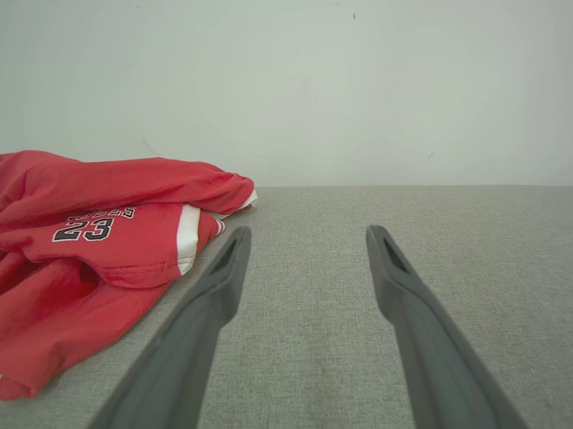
Find out if the spot at (324, 236) is farther than 440 mm from the camera
A. Yes
B. No
B. No
Find out if the garment at pixel (65, 257) is farther than 500 mm from the camera
A. No
B. Yes
A. No
Find out if the spot at (171, 85) is farther than 300 mm from the camera
A. Yes
B. No
A. Yes
Find out if the spot at (407, 324) is farther than 30 mm from the camera
A. No
B. Yes
B. Yes
Find out if the spot at (298, 121) is farther than 300 mm from the camera
A. Yes
B. No
A. Yes
